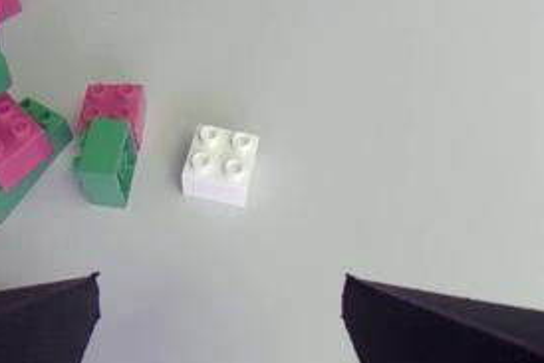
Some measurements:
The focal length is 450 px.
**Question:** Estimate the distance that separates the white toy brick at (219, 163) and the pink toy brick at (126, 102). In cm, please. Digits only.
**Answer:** 6.1

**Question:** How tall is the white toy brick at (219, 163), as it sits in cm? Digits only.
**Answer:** 2.3

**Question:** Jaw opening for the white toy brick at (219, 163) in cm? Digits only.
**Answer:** 3.1

